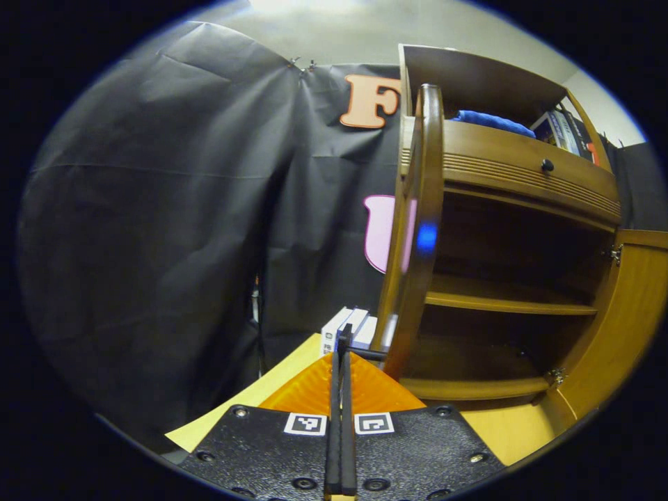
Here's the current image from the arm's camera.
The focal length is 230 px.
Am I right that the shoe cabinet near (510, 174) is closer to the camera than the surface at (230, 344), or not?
yes
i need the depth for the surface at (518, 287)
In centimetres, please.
Its depth is about 46.3cm.
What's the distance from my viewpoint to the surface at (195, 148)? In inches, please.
I'd say 15.6in.
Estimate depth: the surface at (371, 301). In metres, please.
Approximately 0.753m.
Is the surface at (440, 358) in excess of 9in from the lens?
yes
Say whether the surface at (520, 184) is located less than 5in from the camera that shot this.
no
